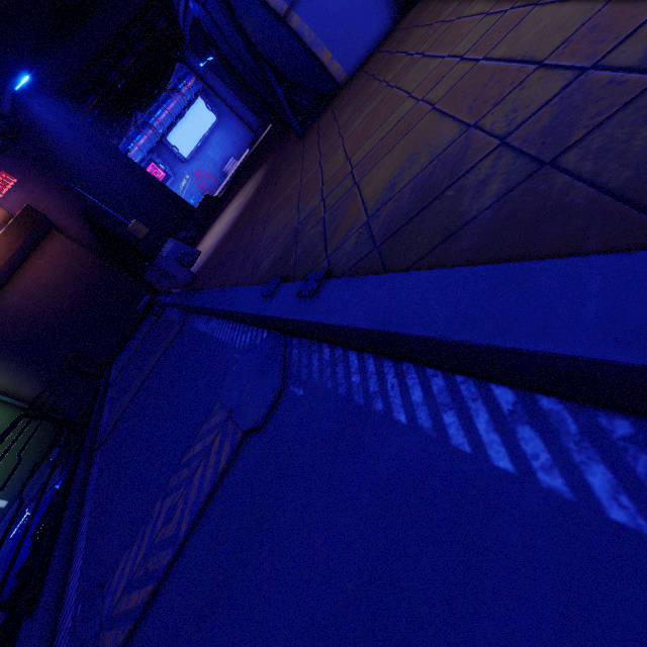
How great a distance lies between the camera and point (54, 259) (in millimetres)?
13547

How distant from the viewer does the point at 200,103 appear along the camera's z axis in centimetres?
3678

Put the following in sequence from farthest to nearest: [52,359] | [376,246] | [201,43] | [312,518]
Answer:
[52,359], [201,43], [376,246], [312,518]

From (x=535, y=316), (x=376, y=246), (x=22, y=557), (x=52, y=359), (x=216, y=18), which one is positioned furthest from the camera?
(x=22, y=557)

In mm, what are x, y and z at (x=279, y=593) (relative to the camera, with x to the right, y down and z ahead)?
(-187, 1149, 1375)

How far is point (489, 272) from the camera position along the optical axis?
129 cm

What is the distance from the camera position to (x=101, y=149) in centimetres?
1688

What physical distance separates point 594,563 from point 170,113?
4238 cm

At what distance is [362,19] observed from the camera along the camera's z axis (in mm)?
6598

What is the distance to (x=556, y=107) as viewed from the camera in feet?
5.22

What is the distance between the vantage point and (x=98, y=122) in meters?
20.4

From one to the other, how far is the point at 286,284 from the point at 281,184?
427cm

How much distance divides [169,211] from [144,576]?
19491 mm

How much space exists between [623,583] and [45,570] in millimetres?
5284

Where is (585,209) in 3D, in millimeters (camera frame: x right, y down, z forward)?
(948, -411, 1169)

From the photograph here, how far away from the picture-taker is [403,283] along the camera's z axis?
5.46 feet

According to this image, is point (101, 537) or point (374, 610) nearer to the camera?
point (374, 610)

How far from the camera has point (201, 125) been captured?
123ft

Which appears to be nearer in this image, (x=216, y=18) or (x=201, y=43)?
(x=216, y=18)

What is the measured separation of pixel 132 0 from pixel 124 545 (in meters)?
26.7

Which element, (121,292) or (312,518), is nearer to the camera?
(312,518)

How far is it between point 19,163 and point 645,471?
72.1 feet

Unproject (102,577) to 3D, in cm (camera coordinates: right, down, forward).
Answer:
(-191, 220, 280)
